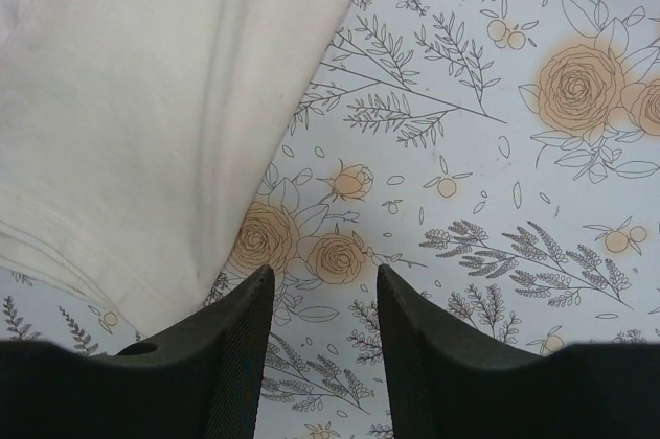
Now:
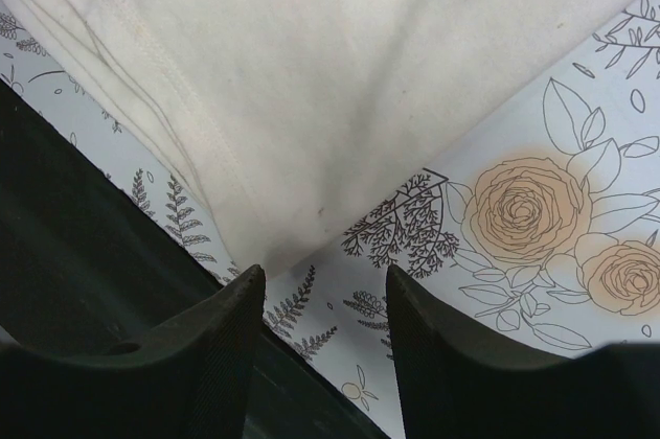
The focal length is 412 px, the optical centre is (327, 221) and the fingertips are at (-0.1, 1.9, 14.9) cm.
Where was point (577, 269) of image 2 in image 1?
[305, 264]
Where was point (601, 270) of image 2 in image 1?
[319, 259]
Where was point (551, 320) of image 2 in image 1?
[307, 305]
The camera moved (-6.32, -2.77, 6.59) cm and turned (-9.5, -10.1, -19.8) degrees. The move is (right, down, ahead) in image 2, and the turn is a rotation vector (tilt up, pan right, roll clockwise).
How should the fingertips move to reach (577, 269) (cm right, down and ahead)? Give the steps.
Match in image 1: (305, 264)
Lens distortion: small
Corrected for the turn = (305, 264) rotated by (9.5, 10.1, 19.8) degrees = (375, 199)
Parallax in x = 375 - 577 = -202 px
Pixels from centre = 375 - 327 = 48 px
Depth = (focal length * move right - pixels from centre * move ahead) / parallax = (412 * (-6.32) - 48 * 6.59) / (-202) = (-2603.84 - 316.32) / (-202) = -2920.16 / (-202) = 14.5 cm
Right of the camera = (x - centre x) * depth / focal length = (577 - 327) * 14.5 / 412 = 8.8 cm
Down from the camera = (y - centre y) * depth / focal length = (269 - 221) * 14.5 / 412 = 1.7 cm
From the fingertips = (right, down, depth) - fingertips = (8.8, 1.7, 14.5) - (-0.1, 1.9, 14.9) = (8.9, -0.2, -0.4) cm
Would the fingertips close on that exact spot? no
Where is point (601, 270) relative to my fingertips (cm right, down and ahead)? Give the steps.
Match in image 1: (319, 259)
Lens distortion: small
Corrected for the turn = (319, 259) rotated by (9.5, 10.1, 19.8) degrees = (390, 199)
Parallax in x = 390 - 601 = -211 px
Pixels from centre = 390 - 327 = 63 px
Depth = (focal length * move right - pixels from centre * move ahead) / parallax = (412 * (-6.32) - 63 * 6.59) / (-211) = (-2603.84 - 415.17) / (-211) = -3019.01 / (-211) = 14.3 cm
Right of the camera = (x - centre x) * depth / focal length = (601 - 327) * 14.3 / 412 = 9.5 cm
Down from the camera = (y - centre y) * depth / focal length = (270 - 221) * 14.3 / 412 = 1.7 cm
From the fingertips = (right, down, depth) - fingertips = (9.5, 1.7, 14.3) - (-0.1, 1.9, 14.9) = (9.6, -0.2, -0.6) cm
Would the fingertips close on that exact spot? no
